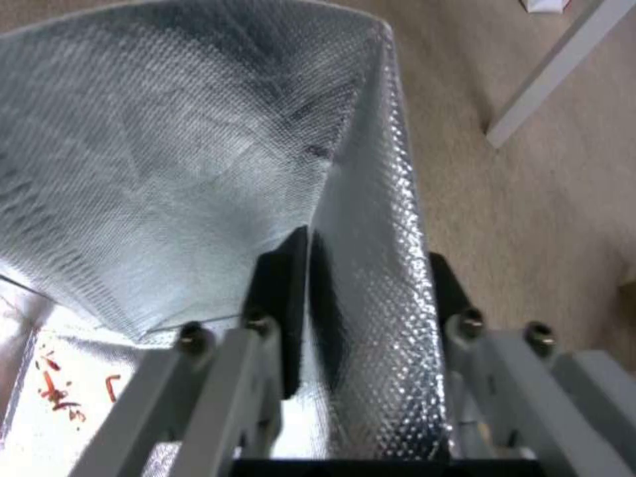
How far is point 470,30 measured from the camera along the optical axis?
2.344 ft

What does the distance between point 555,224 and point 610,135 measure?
0.381 m

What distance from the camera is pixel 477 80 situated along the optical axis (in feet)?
2.124

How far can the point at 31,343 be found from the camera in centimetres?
25.9

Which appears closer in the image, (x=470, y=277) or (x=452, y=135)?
(x=470, y=277)

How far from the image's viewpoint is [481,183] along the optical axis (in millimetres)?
537

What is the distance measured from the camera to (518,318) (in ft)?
1.482

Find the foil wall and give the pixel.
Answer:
[371, 265]

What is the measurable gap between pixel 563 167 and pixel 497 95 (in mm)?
171

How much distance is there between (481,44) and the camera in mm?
706

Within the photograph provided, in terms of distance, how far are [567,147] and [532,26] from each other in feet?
1.027

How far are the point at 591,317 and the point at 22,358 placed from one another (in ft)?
2.365

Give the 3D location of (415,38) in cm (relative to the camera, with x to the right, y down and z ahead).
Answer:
(18.9, -29.6, 62.5)

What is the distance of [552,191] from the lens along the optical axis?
1.970 ft

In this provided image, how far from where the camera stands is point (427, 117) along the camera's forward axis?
54.9 cm

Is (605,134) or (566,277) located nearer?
(566,277)

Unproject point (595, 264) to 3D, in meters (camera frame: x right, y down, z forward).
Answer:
(0.493, 0.033, 0.567)

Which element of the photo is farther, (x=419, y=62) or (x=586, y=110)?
(x=586, y=110)
